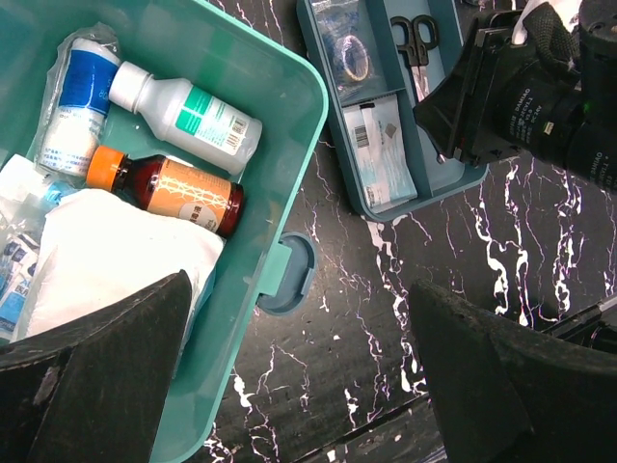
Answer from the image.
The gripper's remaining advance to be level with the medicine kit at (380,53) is 27.5 cm.
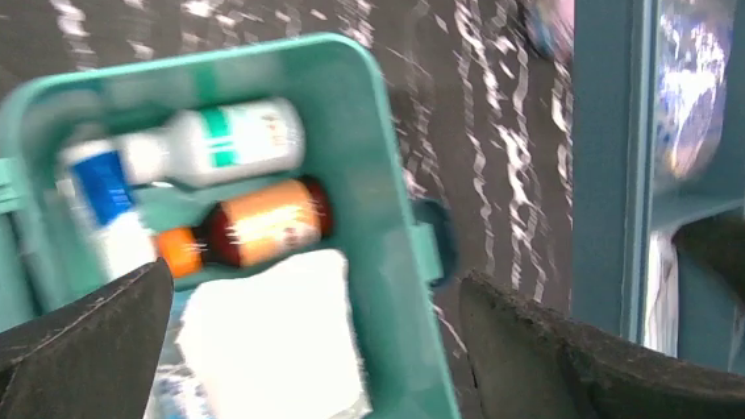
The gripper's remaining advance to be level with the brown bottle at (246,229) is 9.6 cm.
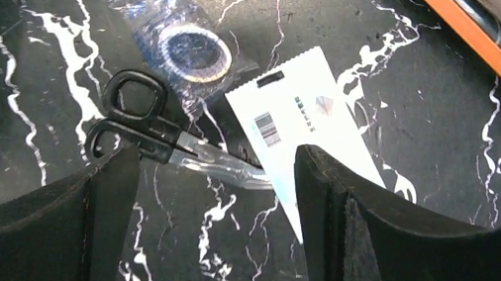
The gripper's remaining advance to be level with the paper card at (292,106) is 5.9 cm.
